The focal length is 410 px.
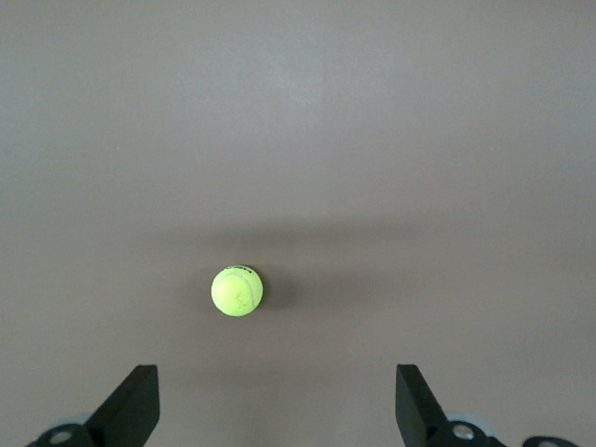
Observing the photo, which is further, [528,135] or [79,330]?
[79,330]

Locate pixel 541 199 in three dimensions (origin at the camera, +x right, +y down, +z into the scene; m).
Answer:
(0.330, -0.033, 0.538)

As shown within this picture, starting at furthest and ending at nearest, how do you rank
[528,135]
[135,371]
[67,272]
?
[67,272] → [528,135] → [135,371]

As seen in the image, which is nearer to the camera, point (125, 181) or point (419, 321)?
point (125, 181)

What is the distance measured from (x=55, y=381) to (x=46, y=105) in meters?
0.392

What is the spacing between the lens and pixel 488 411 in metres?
0.600

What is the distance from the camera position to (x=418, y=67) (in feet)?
1.648

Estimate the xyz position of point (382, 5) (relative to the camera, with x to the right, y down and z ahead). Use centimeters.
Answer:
(10.4, -26.7, 48.7)

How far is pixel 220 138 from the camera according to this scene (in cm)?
52.2

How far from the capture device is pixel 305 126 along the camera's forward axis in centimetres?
51.8

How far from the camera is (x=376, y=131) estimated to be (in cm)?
51.9

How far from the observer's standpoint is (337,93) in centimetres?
51.0

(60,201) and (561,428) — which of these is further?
(561,428)

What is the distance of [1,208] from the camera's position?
21.39 inches

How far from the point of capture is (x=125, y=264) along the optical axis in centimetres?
55.8

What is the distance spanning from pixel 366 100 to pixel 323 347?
13.66 inches

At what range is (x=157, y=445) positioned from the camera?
2.020 feet

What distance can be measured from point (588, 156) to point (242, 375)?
1.856ft

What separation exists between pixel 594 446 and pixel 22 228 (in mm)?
896

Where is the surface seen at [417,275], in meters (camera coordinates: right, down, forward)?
(0.167, 0.073, 0.561)

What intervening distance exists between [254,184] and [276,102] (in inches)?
4.30

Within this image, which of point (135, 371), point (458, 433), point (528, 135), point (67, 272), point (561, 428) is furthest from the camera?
point (561, 428)

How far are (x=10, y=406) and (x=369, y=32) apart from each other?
0.730 metres
